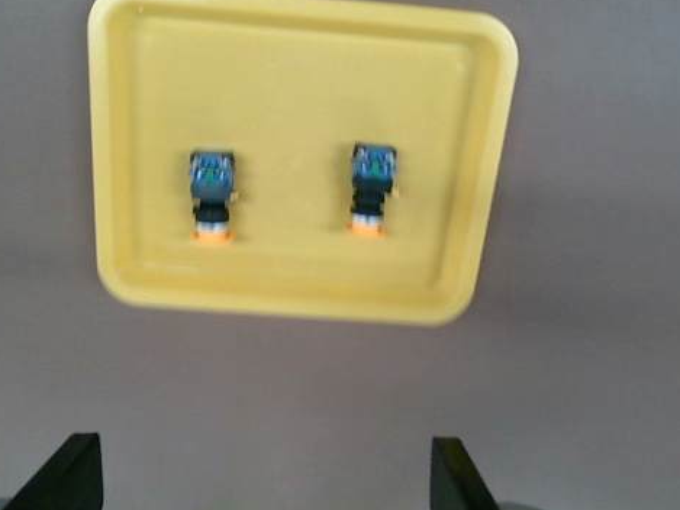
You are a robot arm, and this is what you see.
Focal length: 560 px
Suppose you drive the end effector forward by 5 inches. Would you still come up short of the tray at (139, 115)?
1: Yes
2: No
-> 1
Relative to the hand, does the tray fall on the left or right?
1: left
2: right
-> 1
